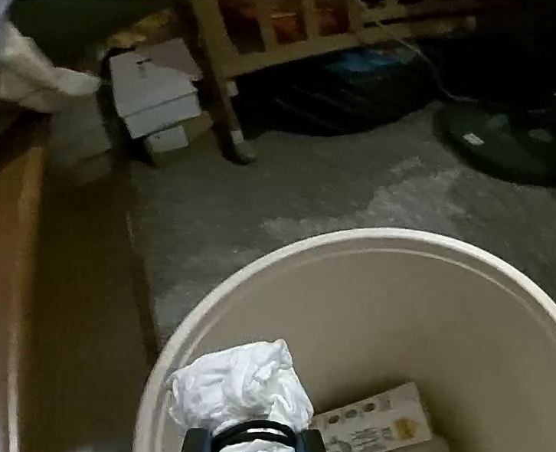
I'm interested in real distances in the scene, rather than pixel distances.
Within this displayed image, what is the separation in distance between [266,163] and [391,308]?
27.97 inches

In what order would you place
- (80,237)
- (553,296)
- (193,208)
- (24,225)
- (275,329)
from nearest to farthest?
(24,225), (275,329), (80,237), (553,296), (193,208)

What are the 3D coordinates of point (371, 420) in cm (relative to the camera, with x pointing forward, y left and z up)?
(38.5, -8.4, -16.7)

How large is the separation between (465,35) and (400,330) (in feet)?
2.848

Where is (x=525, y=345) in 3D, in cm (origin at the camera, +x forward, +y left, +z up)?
(26.9, -16.2, -6.9)

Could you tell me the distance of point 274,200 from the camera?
36.78 inches

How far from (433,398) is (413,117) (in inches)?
31.94

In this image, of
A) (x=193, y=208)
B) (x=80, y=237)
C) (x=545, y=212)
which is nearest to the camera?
(x=80, y=237)

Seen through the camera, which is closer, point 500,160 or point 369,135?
point 500,160

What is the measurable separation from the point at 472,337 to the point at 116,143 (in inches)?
33.61

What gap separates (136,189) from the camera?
3.374ft

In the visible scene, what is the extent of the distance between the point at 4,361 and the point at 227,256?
658mm

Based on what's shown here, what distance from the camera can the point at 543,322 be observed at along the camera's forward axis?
248mm

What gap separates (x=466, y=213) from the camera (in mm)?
832

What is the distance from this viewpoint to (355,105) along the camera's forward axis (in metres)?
0.987

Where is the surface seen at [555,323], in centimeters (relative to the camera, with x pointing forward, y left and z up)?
(23.9, -16.4, -4.9)

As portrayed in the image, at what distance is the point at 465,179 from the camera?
89.4cm

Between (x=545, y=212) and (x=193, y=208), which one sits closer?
(x=545, y=212)

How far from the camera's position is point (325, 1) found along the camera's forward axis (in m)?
0.879

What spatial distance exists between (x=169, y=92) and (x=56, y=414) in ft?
2.875

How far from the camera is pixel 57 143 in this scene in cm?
39.7

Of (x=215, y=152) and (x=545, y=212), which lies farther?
(x=215, y=152)

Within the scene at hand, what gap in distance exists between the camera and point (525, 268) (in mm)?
722
